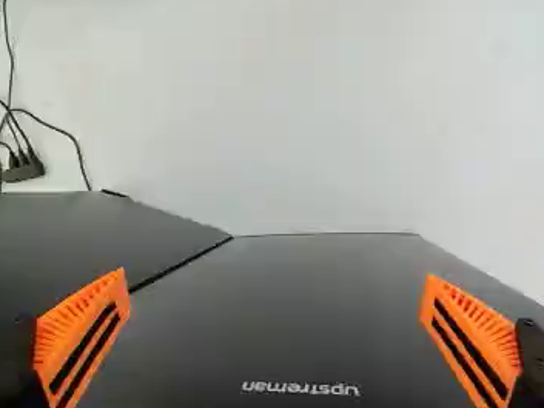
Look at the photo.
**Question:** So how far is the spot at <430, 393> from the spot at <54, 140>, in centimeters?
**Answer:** 117 centimeters.

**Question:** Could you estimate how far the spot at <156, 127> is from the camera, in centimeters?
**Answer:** 103 centimeters.

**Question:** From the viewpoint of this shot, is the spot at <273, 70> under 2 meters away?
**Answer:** Yes.

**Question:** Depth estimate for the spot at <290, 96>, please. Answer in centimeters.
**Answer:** 97 centimeters.

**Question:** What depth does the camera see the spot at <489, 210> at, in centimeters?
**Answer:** 91 centimeters.

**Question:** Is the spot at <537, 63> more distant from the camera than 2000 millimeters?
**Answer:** No.

